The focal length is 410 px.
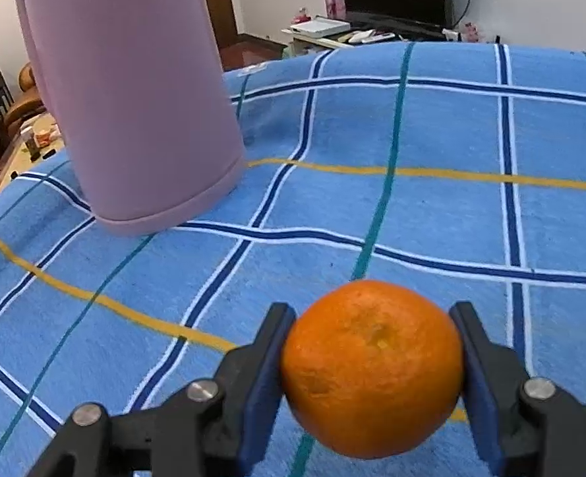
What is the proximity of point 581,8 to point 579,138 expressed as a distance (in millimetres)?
1260

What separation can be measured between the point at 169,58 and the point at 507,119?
0.235 m

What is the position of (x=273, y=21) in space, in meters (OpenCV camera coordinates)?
(-0.239, -1.912, 3.238)

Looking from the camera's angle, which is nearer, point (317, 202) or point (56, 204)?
point (317, 202)

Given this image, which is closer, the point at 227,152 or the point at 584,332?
the point at 584,332

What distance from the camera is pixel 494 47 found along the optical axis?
0.278 m

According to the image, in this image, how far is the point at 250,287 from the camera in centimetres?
21.3

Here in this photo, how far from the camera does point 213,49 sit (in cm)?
26.9

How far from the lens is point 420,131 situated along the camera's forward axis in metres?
0.270

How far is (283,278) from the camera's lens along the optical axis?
212 mm

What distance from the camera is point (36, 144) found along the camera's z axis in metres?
1.561

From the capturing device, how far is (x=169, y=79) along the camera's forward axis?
0.762ft

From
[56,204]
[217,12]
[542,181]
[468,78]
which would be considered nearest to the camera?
[542,181]

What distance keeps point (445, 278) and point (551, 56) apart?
0.220 meters

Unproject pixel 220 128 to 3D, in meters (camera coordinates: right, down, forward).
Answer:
(-0.054, -0.077, 0.280)

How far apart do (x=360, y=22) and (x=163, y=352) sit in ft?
7.008

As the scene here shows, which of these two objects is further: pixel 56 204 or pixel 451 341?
pixel 56 204

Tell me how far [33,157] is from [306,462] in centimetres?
185.5

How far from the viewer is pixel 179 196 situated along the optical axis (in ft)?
0.883

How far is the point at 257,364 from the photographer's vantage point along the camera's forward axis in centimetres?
9.1

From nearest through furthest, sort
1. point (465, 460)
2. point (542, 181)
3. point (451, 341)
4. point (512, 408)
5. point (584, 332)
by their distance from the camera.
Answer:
point (512, 408), point (451, 341), point (465, 460), point (584, 332), point (542, 181)

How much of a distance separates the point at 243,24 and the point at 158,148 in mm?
4356

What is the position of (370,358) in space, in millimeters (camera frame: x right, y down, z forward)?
(16, 27, 86)
